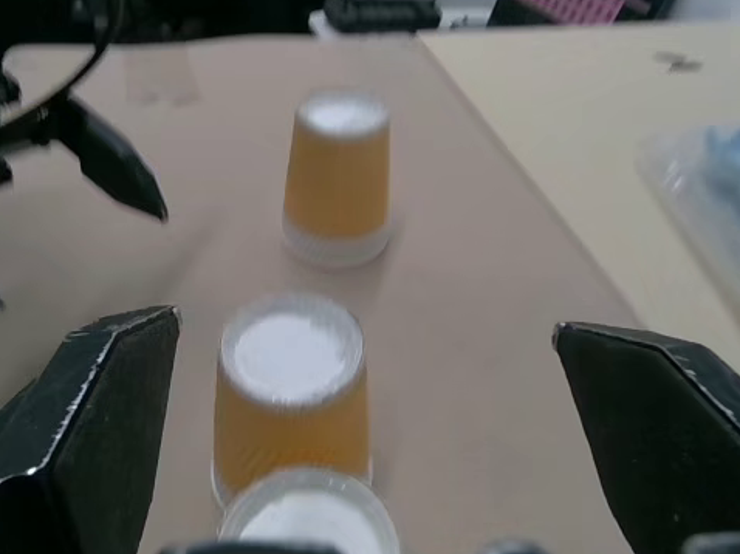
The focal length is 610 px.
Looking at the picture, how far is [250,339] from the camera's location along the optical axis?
0.221 m

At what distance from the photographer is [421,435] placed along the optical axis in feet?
0.959

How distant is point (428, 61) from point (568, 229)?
30.3cm

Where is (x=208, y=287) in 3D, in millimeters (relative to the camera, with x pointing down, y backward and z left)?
(6, -352, 94)

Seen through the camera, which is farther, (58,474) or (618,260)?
(618,260)

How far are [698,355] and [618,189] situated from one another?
1.456 feet

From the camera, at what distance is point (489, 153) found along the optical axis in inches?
20.32

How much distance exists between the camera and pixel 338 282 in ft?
1.212

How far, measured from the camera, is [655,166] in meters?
0.512

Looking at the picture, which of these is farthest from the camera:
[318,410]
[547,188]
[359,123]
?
[547,188]

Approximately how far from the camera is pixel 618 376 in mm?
86

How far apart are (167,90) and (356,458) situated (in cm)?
40.9

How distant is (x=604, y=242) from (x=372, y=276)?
0.562 feet

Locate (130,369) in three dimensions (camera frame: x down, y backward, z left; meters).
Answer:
(0.012, -0.075, 0.030)

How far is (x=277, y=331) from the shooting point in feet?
0.734

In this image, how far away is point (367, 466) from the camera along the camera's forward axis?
250mm

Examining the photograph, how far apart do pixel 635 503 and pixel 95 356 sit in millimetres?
71

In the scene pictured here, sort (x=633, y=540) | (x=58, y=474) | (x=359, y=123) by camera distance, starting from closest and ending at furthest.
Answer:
(x=58, y=474)
(x=633, y=540)
(x=359, y=123)

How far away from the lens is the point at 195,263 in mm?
363

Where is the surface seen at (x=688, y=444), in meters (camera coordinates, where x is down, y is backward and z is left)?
(0.019, -0.072, -0.036)

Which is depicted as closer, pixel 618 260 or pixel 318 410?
pixel 318 410

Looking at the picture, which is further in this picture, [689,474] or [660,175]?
[660,175]

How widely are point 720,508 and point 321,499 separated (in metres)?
0.133
